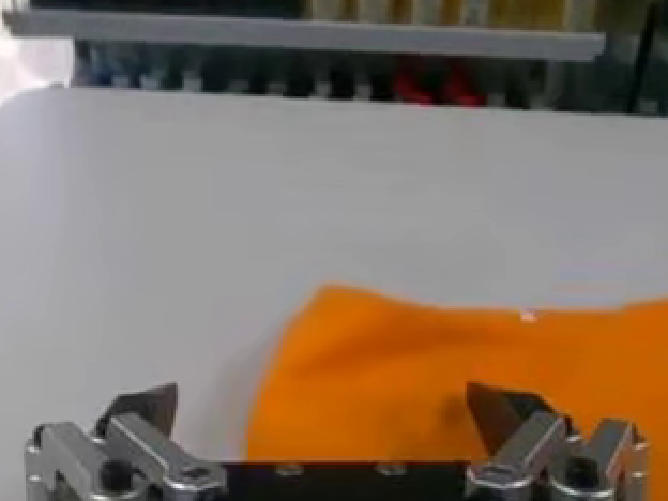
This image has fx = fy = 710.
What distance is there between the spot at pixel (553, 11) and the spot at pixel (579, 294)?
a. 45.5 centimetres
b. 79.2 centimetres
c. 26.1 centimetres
b
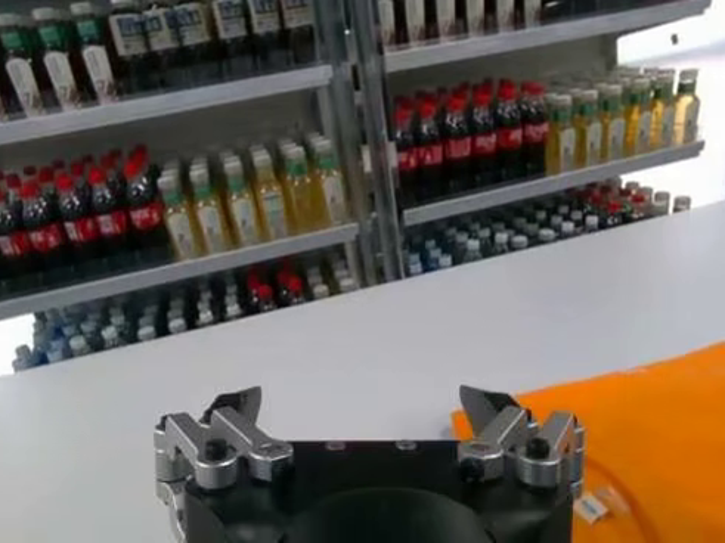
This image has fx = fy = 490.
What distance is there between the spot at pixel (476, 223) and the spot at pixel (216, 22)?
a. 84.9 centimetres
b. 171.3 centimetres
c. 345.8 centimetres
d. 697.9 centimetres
a
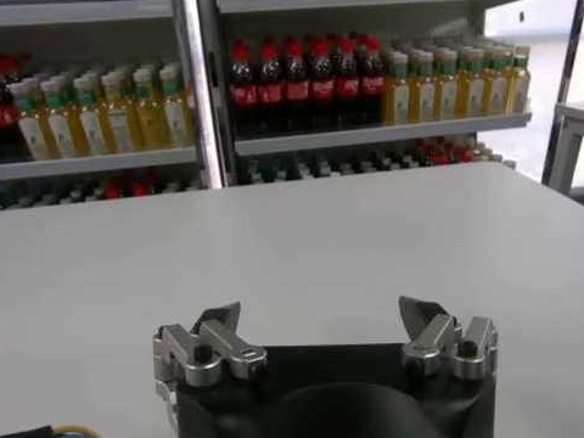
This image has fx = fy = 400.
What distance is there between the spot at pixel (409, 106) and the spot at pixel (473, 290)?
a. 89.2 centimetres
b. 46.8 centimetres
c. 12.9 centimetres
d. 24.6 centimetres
a
